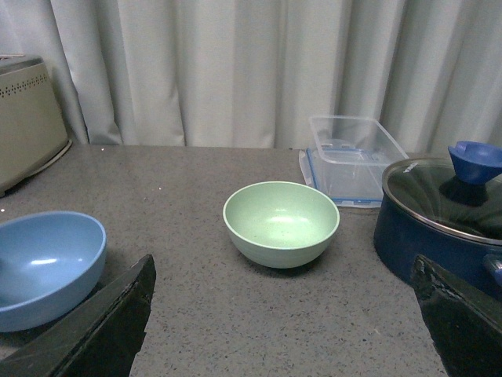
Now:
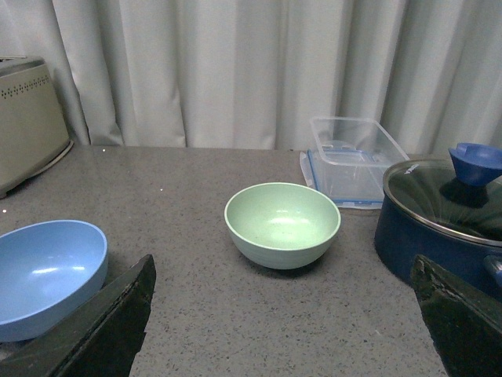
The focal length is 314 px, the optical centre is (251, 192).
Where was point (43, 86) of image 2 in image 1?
[41, 85]
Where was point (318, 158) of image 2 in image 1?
[317, 157]
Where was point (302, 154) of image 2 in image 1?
[301, 153]
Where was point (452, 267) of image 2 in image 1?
[452, 266]
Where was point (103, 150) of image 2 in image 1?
[102, 149]
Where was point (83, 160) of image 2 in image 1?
[82, 159]
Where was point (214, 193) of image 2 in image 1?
[213, 192]
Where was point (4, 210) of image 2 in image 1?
[2, 210]
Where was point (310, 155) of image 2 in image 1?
[309, 153]
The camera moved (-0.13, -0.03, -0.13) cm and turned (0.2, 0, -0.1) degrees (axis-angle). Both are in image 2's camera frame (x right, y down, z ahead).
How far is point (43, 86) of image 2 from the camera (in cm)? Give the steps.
Match in image 1: (41, 85)
Lens distortion: small
With the camera's turn undone = (41, 85) rotated by (-0.2, 0, 0.1) degrees = (41, 86)
Parallax in x = 41 − 43 = -2 px, too small to triangulate
Depth ≈ 59.3 cm
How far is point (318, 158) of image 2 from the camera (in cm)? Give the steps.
Match in image 1: (317, 157)
Lens distortion: small
With the camera's turn undone = (317, 157) rotated by (-0.2, 0, 0.1) degrees = (317, 158)
Parallax in x = 317 − 318 = -1 px, too small to triangulate
Depth ≈ 51.8 cm
